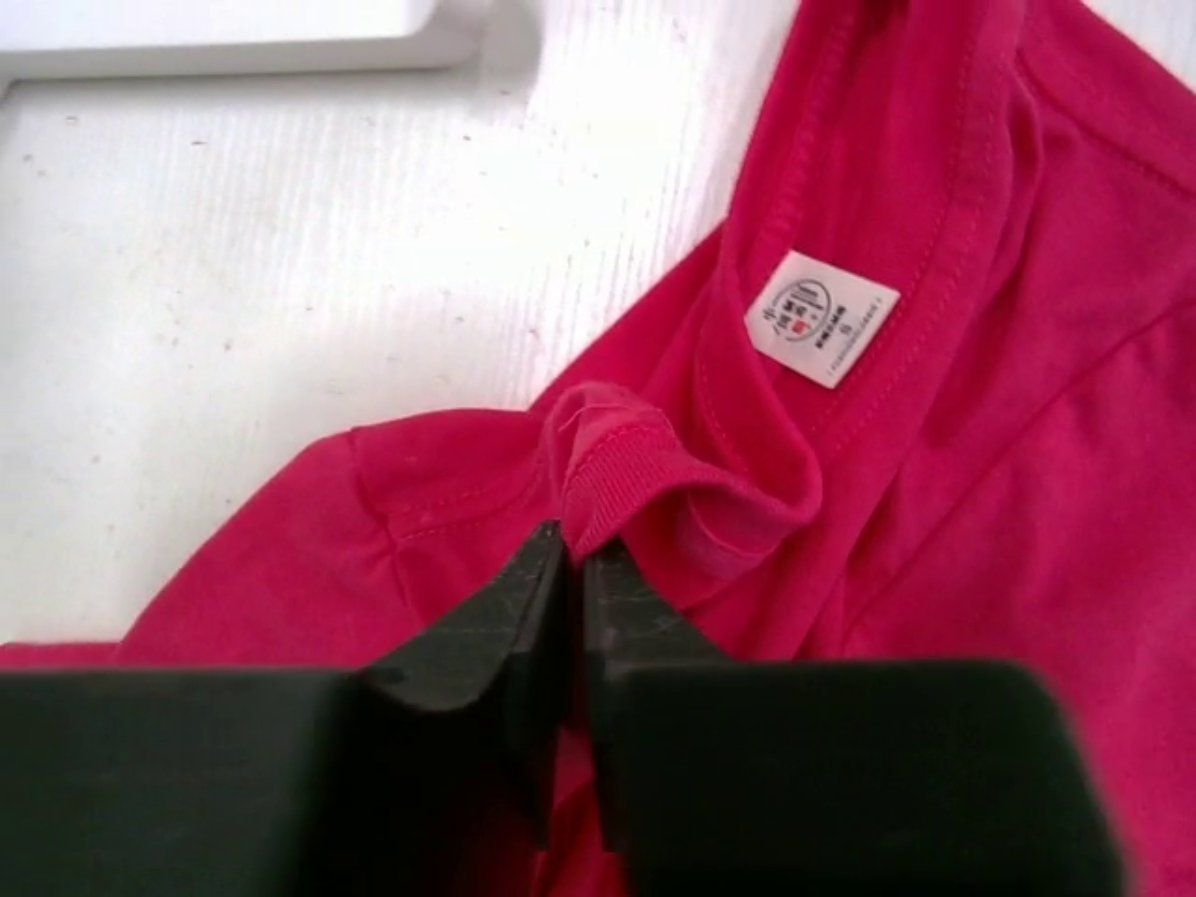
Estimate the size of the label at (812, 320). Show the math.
Physical span ≈ 2.5 cm
Endpoints: (785, 365), (844, 271)
Span in the image = √((844 - 785)² + (365 - 271)²) = 111 px
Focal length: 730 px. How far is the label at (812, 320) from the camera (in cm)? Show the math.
Depth = focal length × physical span / span in the image = 730 × 2.5 / 111 = 16.4 cm
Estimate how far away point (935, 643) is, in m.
0.169
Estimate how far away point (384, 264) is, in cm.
20.2
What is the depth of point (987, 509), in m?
0.168
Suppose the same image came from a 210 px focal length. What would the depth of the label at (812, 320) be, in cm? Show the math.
Depth = focal length × physical span / span in the image = 210 × 2.5 / 111 = 4.7 cm
